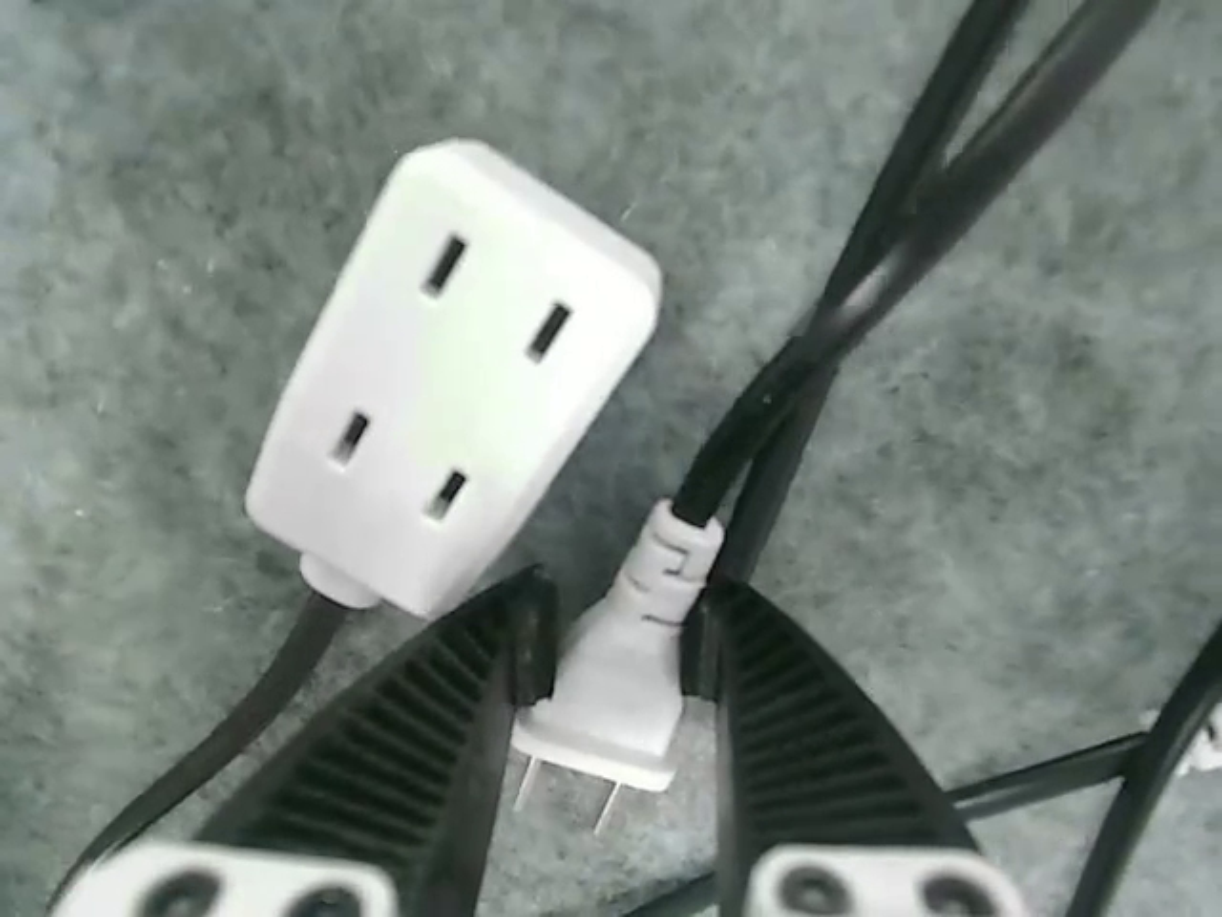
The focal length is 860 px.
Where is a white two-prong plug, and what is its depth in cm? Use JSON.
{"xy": [606, 692], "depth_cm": 11.3}
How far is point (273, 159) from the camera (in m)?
0.101
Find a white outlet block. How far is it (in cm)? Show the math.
Location: (451, 373)
Edge pixels: (318, 559), (560, 195)
Apparent size = sqrt((560 - 318)**2 + (559 - 195)**2) = 437 px
Actual size ~ 4.9 cm
Distance from the camera = focal length * actual size / apparent size = 860 * 4.9 / 437 = 9.6 cm
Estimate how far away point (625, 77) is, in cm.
9.7
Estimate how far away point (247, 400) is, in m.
0.111
